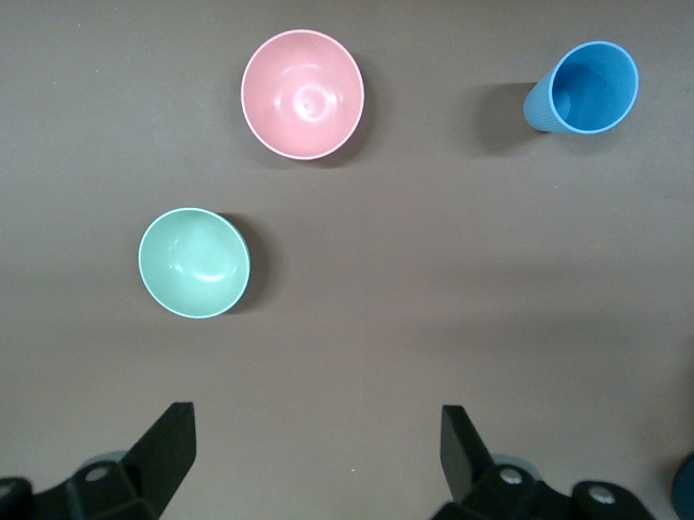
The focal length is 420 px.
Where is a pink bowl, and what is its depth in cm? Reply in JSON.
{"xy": [303, 94], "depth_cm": 49.6}
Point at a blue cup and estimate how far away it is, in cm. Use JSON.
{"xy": [581, 88], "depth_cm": 46.2}
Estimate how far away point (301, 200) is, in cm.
53.2
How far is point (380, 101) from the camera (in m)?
0.505
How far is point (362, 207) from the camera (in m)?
0.530
